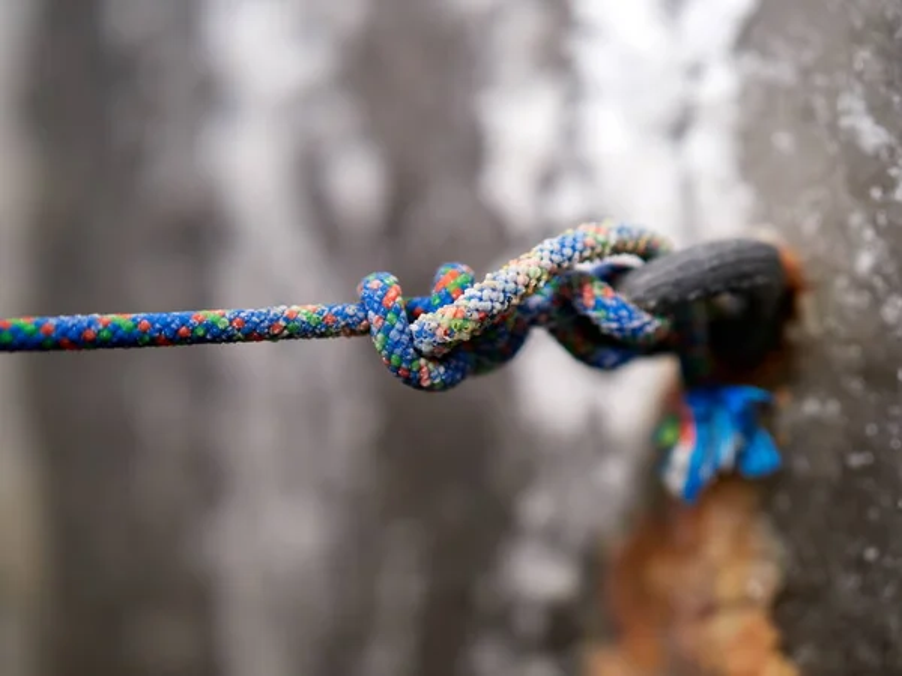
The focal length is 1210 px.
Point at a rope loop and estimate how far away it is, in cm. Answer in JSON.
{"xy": [514, 310], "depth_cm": 28.0}
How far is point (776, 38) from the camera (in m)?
0.33
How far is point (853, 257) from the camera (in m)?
0.31
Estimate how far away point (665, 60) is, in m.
0.36
